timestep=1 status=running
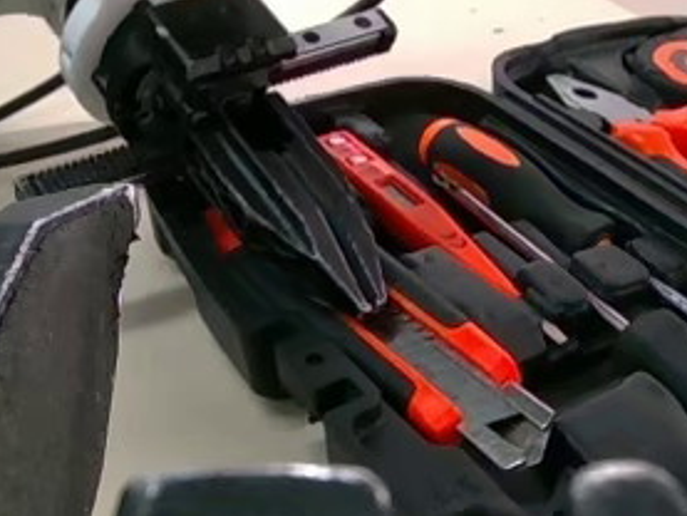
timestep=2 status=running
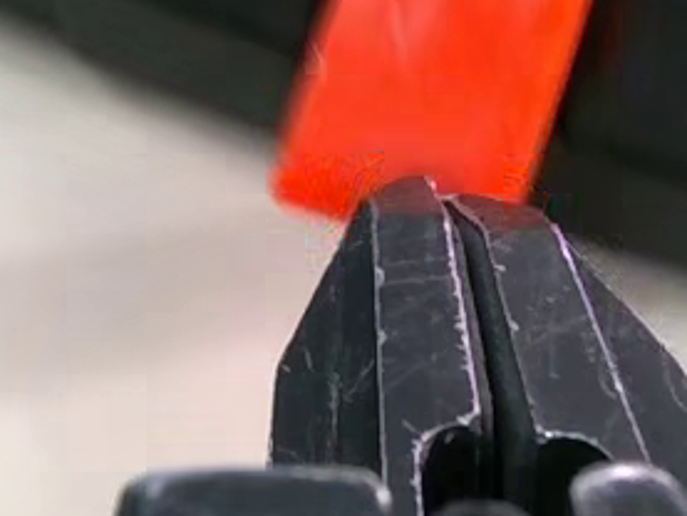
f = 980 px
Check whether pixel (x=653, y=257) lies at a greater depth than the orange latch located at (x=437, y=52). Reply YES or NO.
YES

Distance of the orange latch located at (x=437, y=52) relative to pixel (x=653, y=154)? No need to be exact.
39 millimetres

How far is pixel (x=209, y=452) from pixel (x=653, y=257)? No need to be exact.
74 millimetres

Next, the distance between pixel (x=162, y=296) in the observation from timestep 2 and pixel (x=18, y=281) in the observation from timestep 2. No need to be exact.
20 millimetres

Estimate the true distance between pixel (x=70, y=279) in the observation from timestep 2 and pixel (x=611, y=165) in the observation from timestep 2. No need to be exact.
77 millimetres

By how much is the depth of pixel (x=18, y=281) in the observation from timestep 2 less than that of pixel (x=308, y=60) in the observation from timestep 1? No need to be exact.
156 millimetres

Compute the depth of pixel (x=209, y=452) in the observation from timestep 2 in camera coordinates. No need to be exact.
126 millimetres

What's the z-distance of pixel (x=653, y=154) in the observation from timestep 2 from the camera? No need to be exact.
133 millimetres

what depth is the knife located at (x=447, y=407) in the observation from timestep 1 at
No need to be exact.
236 millimetres

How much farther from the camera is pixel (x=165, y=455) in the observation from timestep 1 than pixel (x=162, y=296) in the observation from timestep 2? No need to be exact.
111 millimetres

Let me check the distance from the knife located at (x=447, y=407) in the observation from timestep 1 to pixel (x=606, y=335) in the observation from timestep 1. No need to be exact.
62 millimetres

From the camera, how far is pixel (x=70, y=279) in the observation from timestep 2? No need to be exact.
138 millimetres

